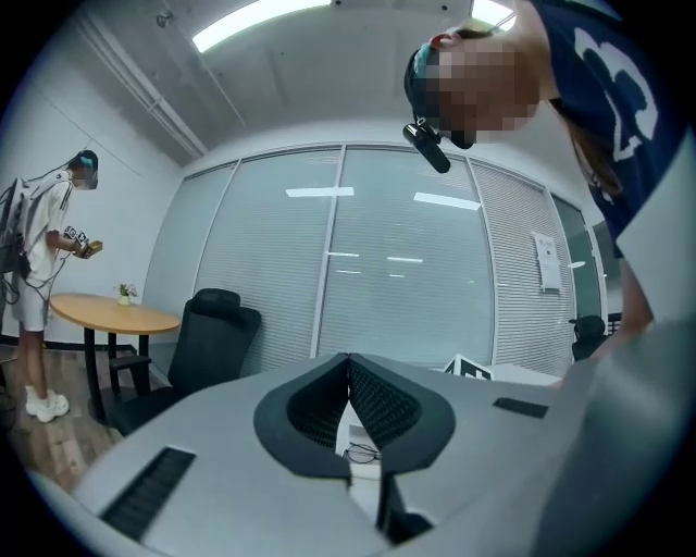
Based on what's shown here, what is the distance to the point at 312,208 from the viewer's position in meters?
1.09

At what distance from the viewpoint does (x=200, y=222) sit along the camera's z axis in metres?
1.21

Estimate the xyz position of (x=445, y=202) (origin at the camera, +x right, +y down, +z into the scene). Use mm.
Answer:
(697, -531, 1010)

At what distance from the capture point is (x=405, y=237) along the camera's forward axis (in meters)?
0.98

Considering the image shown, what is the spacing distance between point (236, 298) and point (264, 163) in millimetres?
1268

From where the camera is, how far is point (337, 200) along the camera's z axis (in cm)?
108.8

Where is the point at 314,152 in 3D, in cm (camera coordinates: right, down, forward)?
(-28.6, -109.4, 122.5)

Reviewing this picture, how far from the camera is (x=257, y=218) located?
1131mm

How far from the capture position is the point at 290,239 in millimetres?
1061

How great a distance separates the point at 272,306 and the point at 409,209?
1.10 m

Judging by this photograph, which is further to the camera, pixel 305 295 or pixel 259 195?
pixel 259 195

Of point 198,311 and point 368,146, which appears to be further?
point 368,146

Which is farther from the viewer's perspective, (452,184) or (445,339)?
(452,184)

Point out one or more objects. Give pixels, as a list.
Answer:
- glasses (362, 450)

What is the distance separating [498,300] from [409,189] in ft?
3.18

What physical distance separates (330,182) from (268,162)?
721 mm

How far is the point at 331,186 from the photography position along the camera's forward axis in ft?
3.67

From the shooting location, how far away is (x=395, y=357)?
84.7 centimetres
